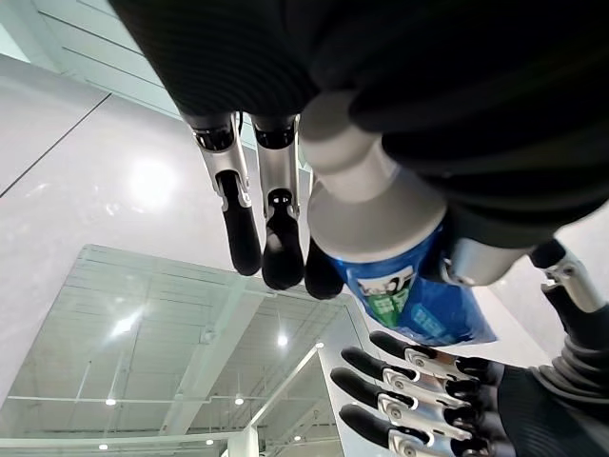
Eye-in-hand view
**Question:** Tell me the distance from the camera to point (101, 104).
A. 318.6 cm B. 95.9 cm C. 174.8 cm
**Answer:** B.

**Question:** Distance from camera: which is greater, point (579, 276) or point (369, 132)?
A. point (579, 276) B. point (369, 132)
**Answer:** A.

**Question:** More than 100 cm between the camera and point (150, 260)?
A. No B. Yes
**Answer:** A.

